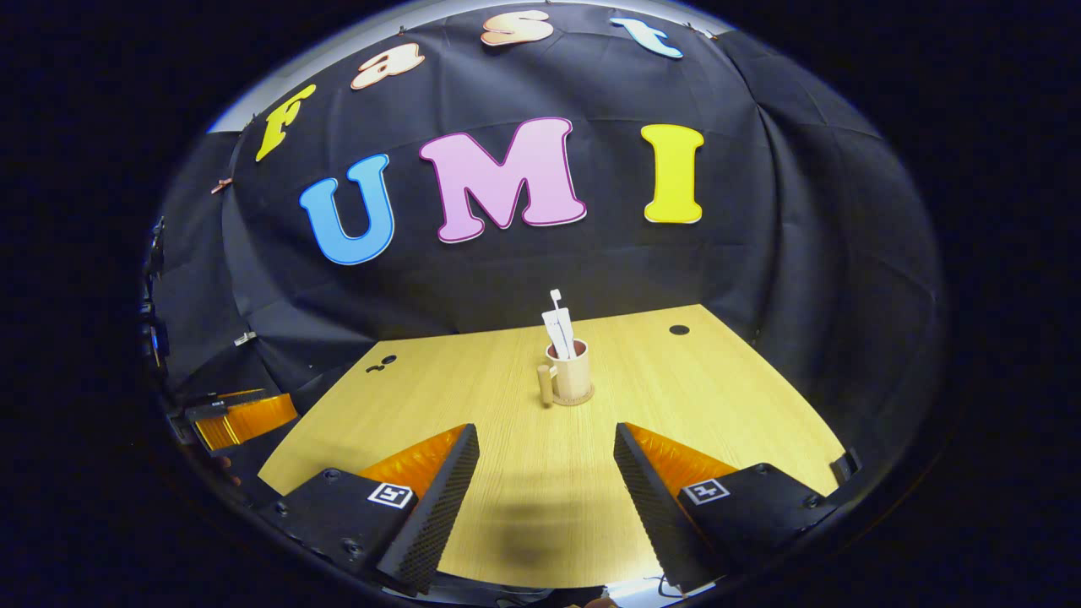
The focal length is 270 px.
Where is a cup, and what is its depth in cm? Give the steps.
Position in the image: (561, 377)
Endpoints: (538, 376), (589, 370)
Size in the image = √((589 - 538)² + (376 - 370)²) = 51 px
Physical size ≈ 9.2 cm
Depth = focal length · physical size / size in the image = 270 · 9.2 / 51 = 48.7 cm
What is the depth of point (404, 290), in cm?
70.8
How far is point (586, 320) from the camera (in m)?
0.790
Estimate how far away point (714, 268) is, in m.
0.680
